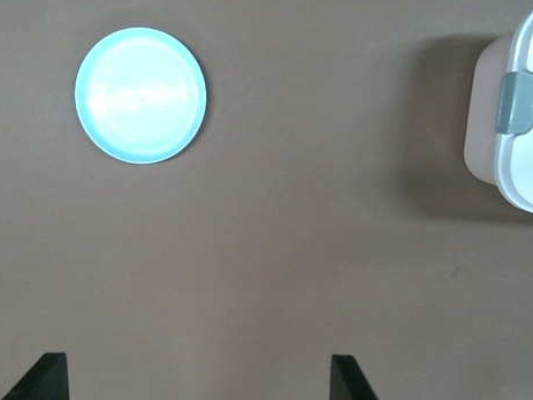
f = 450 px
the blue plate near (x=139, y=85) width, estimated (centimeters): 18.3
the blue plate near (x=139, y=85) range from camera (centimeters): 63.0
